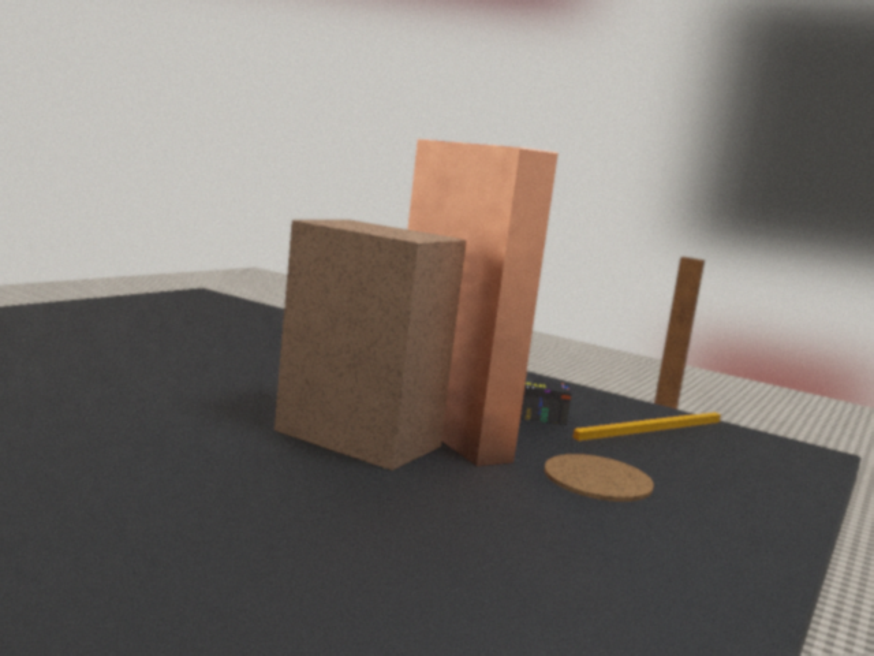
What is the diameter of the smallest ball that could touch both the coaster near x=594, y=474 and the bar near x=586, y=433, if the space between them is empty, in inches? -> Roughly 1.9 inches
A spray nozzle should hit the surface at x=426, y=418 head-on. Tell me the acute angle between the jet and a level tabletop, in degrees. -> Roughly 0 degrees
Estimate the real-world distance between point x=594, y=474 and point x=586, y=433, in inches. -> Roughly 4.0 inches
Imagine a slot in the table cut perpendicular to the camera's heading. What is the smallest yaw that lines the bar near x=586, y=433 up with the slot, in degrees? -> Roughly 34 degrees
